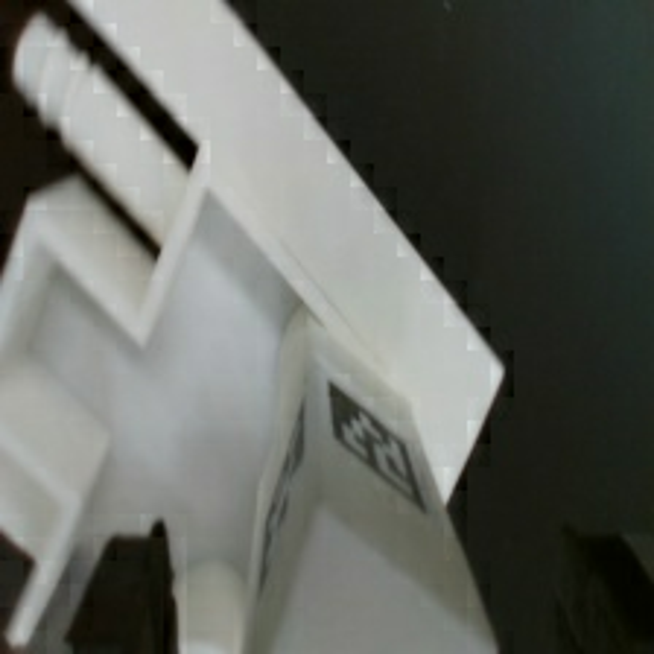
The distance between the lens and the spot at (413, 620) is 70 mm.
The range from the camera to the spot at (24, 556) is 159 mm.
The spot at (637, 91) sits 158 mm from the camera.
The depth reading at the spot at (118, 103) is 127 mm.
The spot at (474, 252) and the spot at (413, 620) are 105 mm apart.
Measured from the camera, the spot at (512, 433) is 173 mm away.
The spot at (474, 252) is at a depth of 160 mm.
